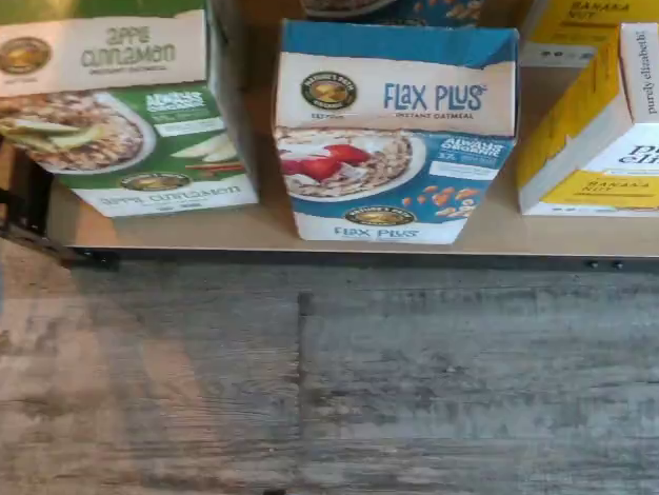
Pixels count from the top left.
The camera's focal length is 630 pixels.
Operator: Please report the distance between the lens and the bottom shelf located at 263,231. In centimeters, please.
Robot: about 52.5 cm
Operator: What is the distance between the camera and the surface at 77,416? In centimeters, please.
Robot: about 58.1 cm
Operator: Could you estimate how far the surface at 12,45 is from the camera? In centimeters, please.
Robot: about 34.2 cm
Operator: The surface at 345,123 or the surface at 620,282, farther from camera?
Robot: the surface at 620,282
